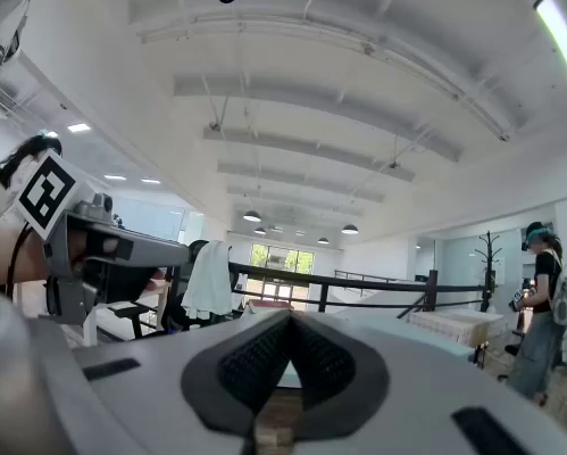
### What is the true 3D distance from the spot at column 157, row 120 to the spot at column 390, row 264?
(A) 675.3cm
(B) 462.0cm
A

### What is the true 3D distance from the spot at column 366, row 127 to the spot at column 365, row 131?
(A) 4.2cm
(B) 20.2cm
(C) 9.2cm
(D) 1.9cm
C

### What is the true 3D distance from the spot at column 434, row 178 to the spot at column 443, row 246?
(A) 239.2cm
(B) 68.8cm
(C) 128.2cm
A

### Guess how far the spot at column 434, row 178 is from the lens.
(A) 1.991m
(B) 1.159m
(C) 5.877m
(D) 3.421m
D

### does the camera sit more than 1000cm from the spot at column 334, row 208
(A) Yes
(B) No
B

